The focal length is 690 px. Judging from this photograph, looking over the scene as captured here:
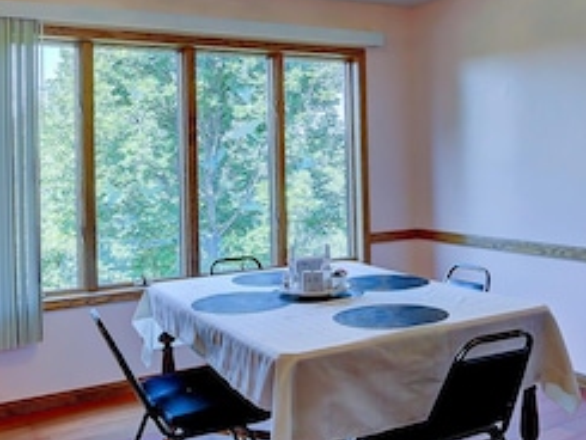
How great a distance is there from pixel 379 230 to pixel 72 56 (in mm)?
2311

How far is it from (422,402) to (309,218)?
257 centimetres

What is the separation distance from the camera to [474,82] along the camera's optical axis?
4.39 meters

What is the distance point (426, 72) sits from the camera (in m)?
4.88

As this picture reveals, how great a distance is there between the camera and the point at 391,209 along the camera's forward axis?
498 centimetres

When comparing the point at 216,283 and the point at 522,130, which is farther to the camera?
the point at 522,130

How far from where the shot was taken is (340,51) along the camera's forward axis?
15.4 ft

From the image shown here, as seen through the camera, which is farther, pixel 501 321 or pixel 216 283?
pixel 216 283

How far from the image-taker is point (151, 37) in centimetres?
409

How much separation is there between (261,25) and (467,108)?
1.46m

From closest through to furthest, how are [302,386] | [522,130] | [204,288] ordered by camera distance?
[302,386] < [204,288] < [522,130]

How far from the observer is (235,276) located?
132 inches

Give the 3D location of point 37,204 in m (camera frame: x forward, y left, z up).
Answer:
(3.86, 1.33, 0.10)

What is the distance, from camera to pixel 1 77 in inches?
146

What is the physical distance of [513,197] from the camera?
4.15 m

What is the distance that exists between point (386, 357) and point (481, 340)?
324mm

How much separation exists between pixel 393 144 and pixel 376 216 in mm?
538

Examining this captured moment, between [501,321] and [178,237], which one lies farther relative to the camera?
[178,237]

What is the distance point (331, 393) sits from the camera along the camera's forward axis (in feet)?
6.99

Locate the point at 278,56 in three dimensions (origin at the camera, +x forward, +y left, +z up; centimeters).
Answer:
(450, 8, 109)

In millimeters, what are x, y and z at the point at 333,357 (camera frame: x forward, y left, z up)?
(2119, -133, -404)

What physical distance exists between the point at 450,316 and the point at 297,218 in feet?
7.80

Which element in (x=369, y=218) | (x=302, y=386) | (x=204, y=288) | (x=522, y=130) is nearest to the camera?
(x=302, y=386)
